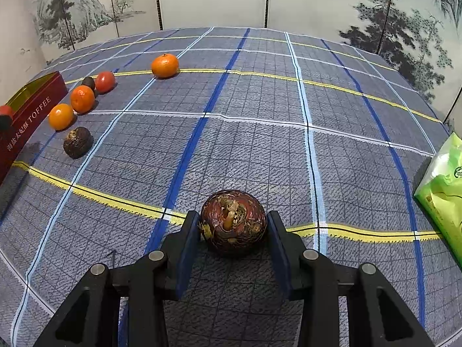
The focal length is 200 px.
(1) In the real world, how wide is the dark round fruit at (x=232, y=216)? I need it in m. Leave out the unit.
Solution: 0.036
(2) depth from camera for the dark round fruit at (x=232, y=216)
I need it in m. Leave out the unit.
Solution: 0.104
